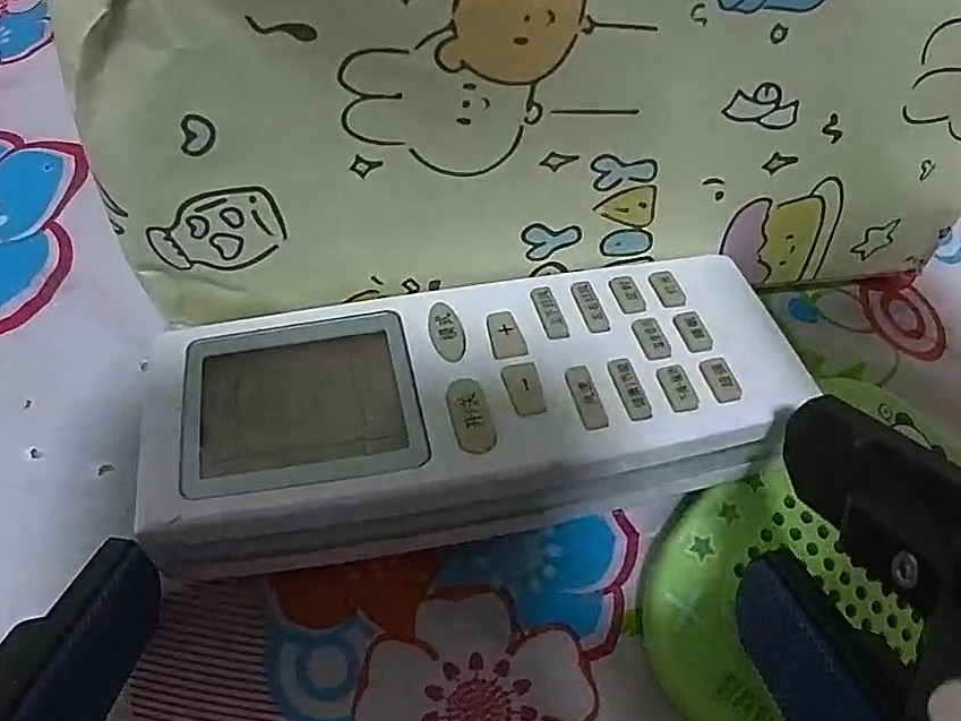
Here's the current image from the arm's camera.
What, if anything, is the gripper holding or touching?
The gripper's fingers are positioned on either side of the white remote control, although it is not clear whether they are touching it.
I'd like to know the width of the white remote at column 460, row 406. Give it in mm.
44
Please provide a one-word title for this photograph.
Remote
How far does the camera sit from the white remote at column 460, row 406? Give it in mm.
110
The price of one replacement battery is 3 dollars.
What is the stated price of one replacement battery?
The stated price of one replacement battery is 3 dollars.
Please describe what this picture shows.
A white remote control with a grey display and labelled buttons rests on a colourful floral surface, in front of a pale yellow item printed with cartoon drawings and beside a green perforated object, with dark gripper fingers visible at the lower edges.
